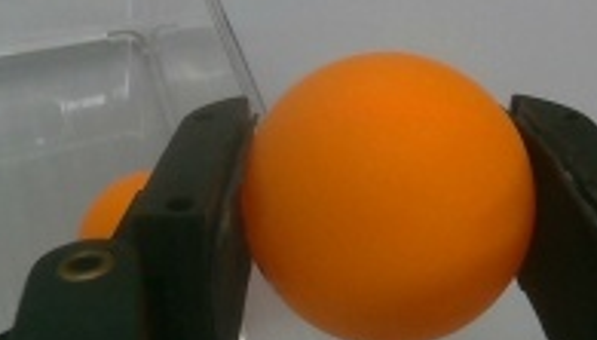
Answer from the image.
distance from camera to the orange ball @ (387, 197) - 0.069 meters
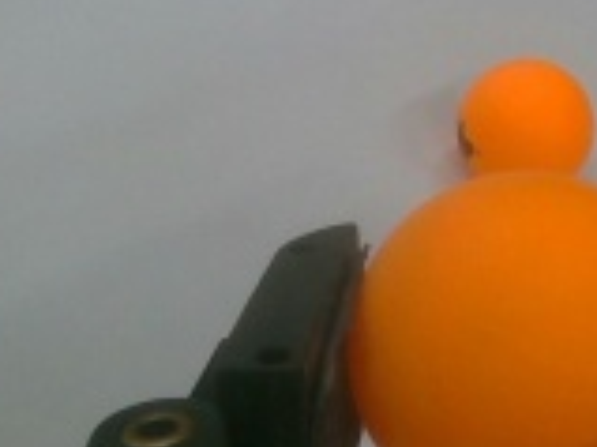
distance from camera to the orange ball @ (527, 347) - 0.063 meters
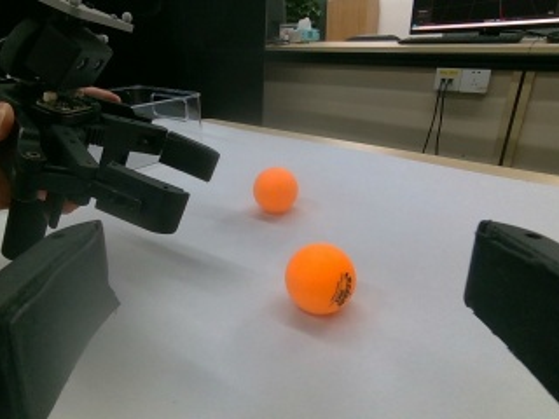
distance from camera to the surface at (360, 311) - 0.227 meters
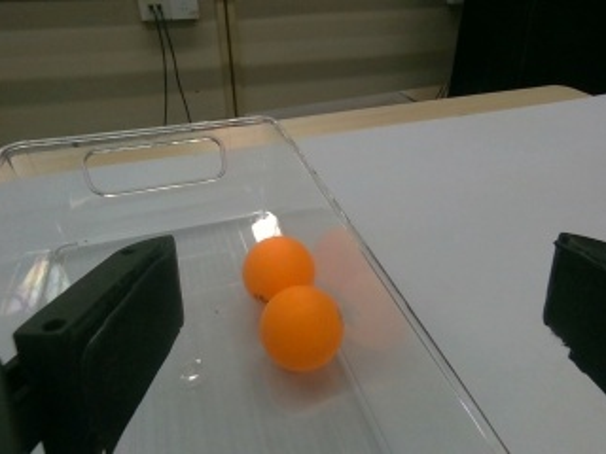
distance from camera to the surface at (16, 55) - 1.215 meters
